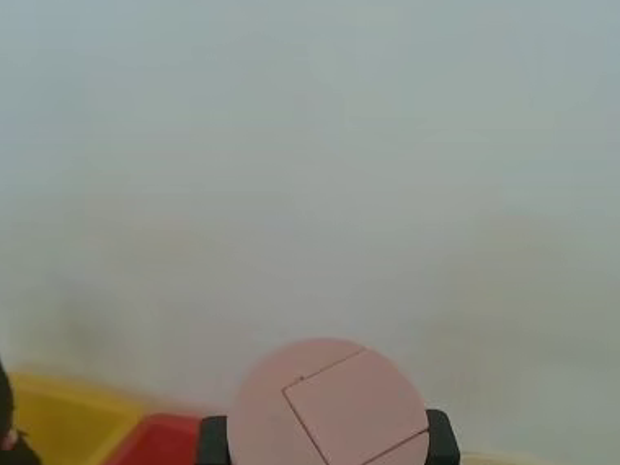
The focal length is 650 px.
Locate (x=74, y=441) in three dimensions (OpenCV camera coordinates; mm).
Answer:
(-179, 158, 471)

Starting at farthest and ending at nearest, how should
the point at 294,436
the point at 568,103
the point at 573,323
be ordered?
the point at 573,323
the point at 568,103
the point at 294,436

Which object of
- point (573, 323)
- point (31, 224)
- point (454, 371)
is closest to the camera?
point (573, 323)

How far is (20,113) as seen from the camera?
40.2cm

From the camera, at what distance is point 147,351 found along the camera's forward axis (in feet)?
1.472

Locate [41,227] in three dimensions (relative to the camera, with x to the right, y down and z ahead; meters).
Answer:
(-0.183, -0.003, 0.437)

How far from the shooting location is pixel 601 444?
0.343m

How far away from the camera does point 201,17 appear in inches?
13.03

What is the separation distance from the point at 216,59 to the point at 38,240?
20.0cm

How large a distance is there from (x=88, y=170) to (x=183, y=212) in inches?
2.72

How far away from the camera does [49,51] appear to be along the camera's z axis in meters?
0.376

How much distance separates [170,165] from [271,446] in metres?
0.252

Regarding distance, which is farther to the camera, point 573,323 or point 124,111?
point 124,111

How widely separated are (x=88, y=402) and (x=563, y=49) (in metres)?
0.376

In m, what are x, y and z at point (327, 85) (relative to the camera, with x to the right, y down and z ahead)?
(0.008, -0.070, 0.319)

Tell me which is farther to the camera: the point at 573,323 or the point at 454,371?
the point at 454,371

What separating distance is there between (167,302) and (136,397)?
0.330ft

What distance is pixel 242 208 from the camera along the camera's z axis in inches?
14.46

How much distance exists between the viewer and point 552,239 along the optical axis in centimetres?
30.7

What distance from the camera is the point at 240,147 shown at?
352 mm

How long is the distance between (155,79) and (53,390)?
255 mm

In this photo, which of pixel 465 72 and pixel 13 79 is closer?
pixel 465 72

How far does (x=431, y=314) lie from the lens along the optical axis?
0.349 metres
